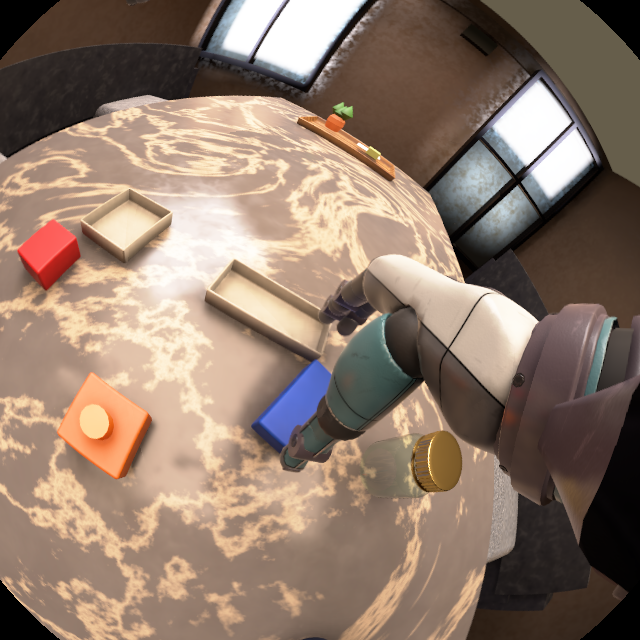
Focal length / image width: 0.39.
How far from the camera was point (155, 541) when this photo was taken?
10.8 centimetres

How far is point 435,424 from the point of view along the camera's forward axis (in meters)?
0.329

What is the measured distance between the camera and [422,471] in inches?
6.75

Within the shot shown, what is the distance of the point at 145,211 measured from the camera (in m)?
0.254

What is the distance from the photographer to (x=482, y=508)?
284mm

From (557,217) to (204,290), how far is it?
9.666 feet

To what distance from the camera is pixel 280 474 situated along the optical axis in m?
0.195

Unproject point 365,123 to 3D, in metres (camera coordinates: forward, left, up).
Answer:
(1.620, -0.385, 1.664)

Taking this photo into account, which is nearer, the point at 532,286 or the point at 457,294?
the point at 457,294

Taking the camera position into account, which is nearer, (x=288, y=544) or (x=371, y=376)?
(x=371, y=376)

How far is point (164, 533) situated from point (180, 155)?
0.560 meters

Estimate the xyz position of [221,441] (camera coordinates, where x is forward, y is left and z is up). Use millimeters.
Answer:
(186, 85, -105)

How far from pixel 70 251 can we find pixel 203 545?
0.306 meters

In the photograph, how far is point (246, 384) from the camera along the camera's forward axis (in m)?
0.226

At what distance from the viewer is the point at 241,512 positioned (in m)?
0.159

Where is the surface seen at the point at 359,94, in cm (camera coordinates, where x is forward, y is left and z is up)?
(143.2, -32.5, 185.8)

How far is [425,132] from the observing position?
1.536 metres

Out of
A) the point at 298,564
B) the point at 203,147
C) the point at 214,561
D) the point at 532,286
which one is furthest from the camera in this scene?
the point at 532,286

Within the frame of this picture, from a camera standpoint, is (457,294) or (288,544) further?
(288,544)

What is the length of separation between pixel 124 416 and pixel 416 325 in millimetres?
195

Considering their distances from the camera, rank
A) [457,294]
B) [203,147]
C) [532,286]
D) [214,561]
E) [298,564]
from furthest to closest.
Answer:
[532,286]
[203,147]
[298,564]
[214,561]
[457,294]

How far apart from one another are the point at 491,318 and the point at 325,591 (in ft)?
0.918

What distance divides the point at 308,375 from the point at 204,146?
0.522 meters
